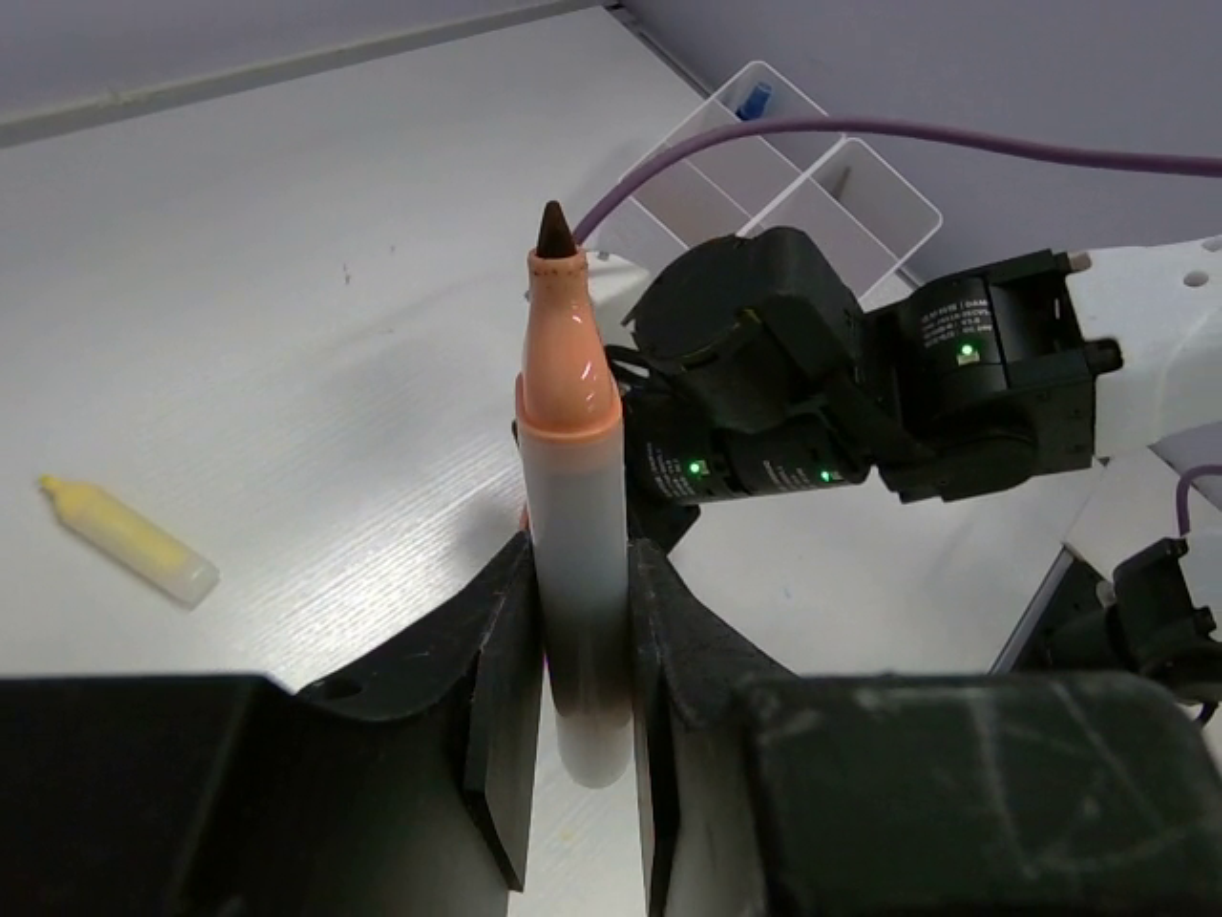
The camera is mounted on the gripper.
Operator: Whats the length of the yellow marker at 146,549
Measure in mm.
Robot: 104
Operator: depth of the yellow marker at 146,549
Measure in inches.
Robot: 14.8
